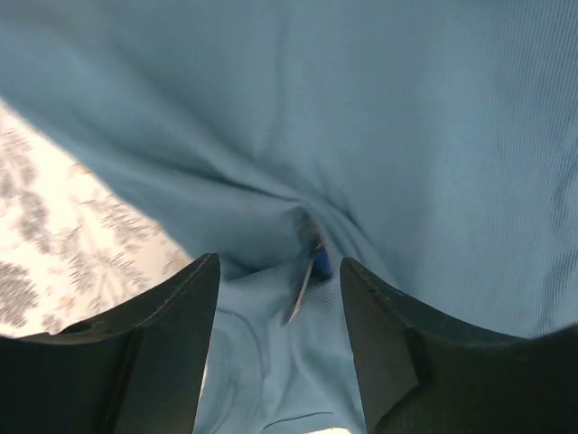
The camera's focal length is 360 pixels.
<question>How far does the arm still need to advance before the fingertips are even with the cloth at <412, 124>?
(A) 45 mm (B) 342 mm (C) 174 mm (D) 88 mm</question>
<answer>(D)</answer>
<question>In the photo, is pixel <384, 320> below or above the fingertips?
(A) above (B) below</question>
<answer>(B)</answer>
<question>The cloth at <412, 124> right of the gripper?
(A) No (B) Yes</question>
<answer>(B)</answer>
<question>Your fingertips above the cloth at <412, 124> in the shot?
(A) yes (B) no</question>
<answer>(B)</answer>
